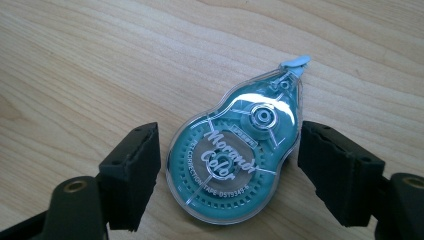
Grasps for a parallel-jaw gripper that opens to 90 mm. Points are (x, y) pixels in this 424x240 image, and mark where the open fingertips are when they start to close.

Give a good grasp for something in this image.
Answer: [[164, 95], [317, 177]]

